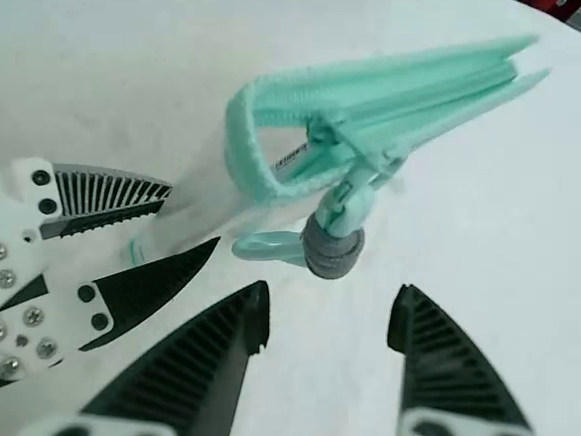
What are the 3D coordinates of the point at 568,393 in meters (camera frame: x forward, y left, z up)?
(0.338, -0.211, -0.134)

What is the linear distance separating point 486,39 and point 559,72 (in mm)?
75

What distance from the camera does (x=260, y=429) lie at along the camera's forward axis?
0.948 ft

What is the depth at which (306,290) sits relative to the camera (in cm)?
31.5

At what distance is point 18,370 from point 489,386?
14.1 centimetres

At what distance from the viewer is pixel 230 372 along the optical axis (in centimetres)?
10.9

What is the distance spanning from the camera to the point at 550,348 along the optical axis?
1.126ft

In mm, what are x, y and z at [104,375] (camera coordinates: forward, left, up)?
(279, 116, -98)

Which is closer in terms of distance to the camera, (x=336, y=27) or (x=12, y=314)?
(x=12, y=314)

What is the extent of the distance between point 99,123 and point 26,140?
47 mm

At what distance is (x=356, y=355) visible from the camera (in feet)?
1.026

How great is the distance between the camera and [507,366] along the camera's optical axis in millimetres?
332

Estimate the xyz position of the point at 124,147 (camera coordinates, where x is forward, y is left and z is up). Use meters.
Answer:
(0.311, 0.115, 0.049)

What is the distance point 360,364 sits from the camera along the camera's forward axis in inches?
12.27

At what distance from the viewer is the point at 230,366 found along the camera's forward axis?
0.109 metres

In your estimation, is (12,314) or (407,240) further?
(407,240)

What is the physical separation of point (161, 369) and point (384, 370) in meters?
0.248

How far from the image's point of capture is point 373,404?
0.308 meters

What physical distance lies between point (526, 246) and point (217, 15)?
30.4cm

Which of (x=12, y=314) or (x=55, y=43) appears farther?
(x=55, y=43)

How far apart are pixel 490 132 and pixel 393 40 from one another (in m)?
0.111
